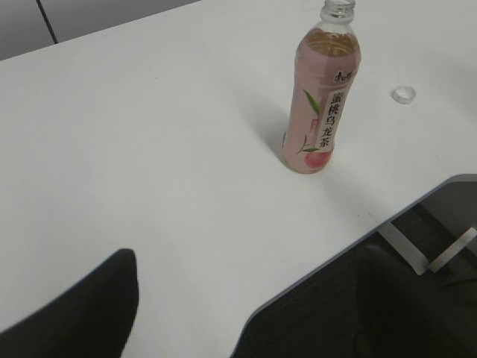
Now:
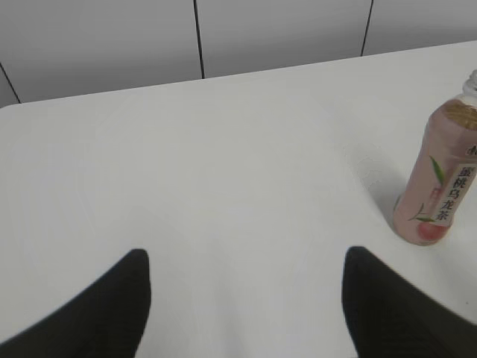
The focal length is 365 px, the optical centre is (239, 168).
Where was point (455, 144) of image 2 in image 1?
[323, 74]
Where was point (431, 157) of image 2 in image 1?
[304, 91]
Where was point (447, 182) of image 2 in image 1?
[323, 111]
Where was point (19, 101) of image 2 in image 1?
out of view
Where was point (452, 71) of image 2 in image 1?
out of view
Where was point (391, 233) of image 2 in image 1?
[284, 169]
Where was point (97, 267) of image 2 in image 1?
out of view
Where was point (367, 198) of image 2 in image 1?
[256, 139]
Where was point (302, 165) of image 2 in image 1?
[186, 120]
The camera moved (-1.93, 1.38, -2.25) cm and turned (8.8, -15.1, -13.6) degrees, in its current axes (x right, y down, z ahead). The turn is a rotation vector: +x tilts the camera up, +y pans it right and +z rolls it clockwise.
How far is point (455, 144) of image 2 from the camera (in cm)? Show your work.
Same point in image 1: (323, 74)
Lens distortion: small
Without the rotation = (323, 74) rotated by (-8.8, 15.1, 13.6) degrees = (445, 161)
Disparity in y = 161 - 144 = 17 px
Pixels from centre = 161 - 168 = -7 px
Depth = (focal length * move down - pixels from centre * move ahead) / disparity = (365 * 1.38 - (-7) * (-2.25)) / 17 = (503.7 - 15.75) / 17 = 487.95 / 17 = 28.7 cm
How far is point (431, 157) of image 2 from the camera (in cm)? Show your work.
Same point in image 1: (304, 91)
Lens distortion: small
Without the rotation = (304, 91) rotated by (-8.8, 15.1, 13.6) degrees = (419, 174)
Disparity in y = 174 - 157 = 17 px
Pixels from centre = 174 - 168 = 6 px
Depth = (focal length * move down - pixels from centre * move ahead) / disparity = (365 * 1.38 - 6 * (-2.25)) / 17 = (503.7 - (-13.5)) / 17 = 517.2 / 17 = 30.4 cm
